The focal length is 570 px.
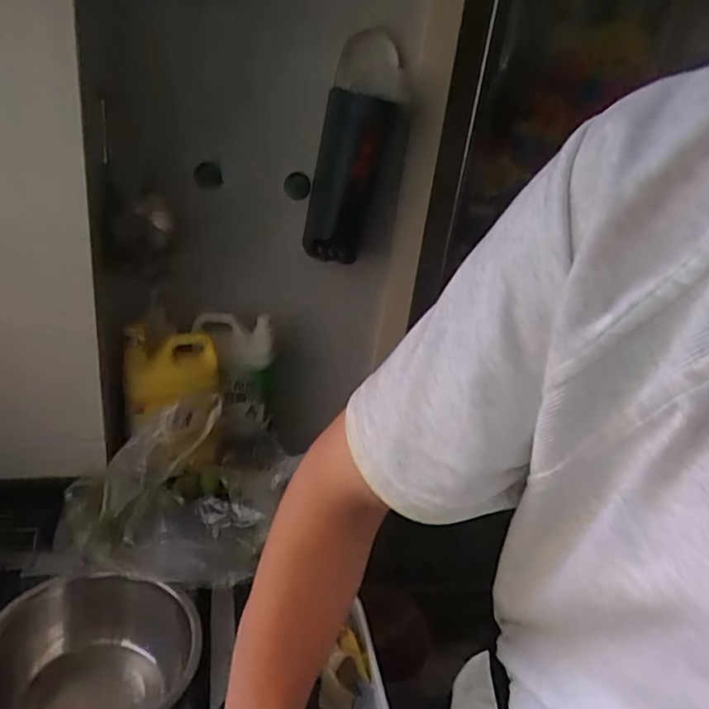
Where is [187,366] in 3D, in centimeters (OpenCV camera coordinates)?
(-26.8, 1.9, 91.4)

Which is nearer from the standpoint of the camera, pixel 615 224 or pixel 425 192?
pixel 615 224

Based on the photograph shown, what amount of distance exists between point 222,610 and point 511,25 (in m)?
1.011

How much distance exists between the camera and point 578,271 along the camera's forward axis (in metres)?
0.224

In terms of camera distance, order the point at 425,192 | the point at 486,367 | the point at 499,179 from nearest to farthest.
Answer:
the point at 486,367 < the point at 425,192 < the point at 499,179

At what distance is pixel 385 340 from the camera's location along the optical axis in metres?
1.141

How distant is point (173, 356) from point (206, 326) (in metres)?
0.101

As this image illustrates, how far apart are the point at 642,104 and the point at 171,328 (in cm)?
93.3

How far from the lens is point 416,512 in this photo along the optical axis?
34.1 cm

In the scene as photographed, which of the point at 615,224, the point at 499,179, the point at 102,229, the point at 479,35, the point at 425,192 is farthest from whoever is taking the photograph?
the point at 499,179

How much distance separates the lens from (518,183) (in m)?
1.182

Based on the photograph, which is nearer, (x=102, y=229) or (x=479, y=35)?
(x=102, y=229)

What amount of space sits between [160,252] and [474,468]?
2.270 ft

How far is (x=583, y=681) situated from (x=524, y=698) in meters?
0.067

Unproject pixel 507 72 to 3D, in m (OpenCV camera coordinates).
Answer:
(0.264, -0.485, 0.981)

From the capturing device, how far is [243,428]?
103.8cm

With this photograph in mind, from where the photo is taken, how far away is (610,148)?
0.726 feet

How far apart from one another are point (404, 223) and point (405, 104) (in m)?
0.213

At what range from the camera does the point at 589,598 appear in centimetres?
29.9

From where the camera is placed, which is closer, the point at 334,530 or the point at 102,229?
the point at 334,530

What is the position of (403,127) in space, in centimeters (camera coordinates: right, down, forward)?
(7.5, -34.7, 87.2)

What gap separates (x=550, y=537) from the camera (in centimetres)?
34.0

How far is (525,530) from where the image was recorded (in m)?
0.363
